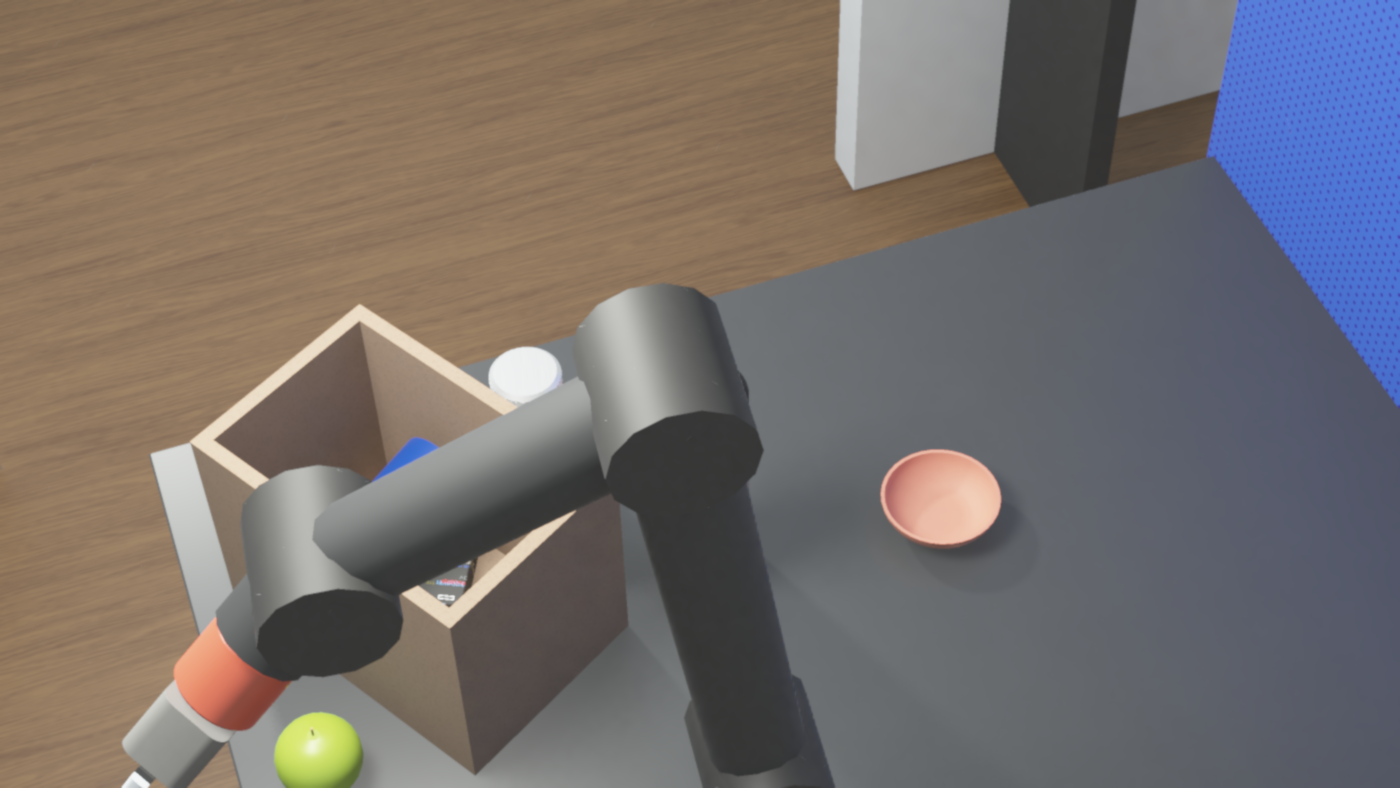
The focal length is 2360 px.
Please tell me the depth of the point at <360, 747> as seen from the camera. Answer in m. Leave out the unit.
1.98
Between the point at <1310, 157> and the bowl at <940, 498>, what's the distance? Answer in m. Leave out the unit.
0.50
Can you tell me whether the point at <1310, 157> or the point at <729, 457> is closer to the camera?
point at <729, 457>
